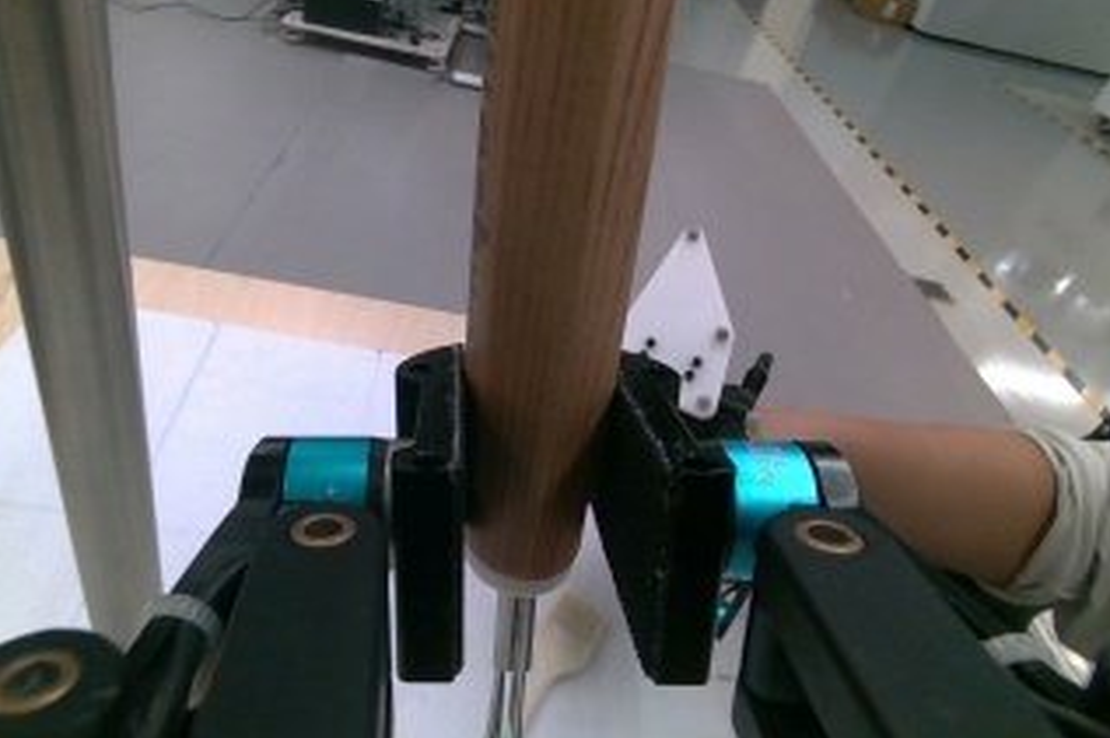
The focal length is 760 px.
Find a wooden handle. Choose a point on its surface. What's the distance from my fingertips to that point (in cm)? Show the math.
Where the fingertips would meet: at (523, 426), depth ~ 11.4 cm
Wooden handle: at (579, 19), depth ~ 7.4 cm
Ahead = object depth - fingertip depth = 7.4 - 11.4 = -4.0 cm
Right of the fingertips ~ 0.2 cm
Down from the fingertips ~ -4.2 cm
Distance = sqrt(ahead**2 + right**2 + down**2) = sqrt((-4.0)**2 + 0.2**2 + (-4.2)**2) = 5.8 cm
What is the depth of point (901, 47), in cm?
508.4
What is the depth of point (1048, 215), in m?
3.139
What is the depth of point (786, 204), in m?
2.668
